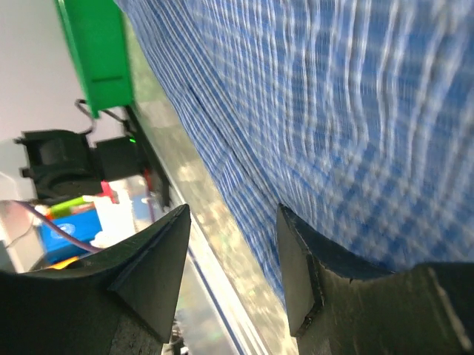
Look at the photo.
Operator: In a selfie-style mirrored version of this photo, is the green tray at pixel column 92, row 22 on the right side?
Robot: yes
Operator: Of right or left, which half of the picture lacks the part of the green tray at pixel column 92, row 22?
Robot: right
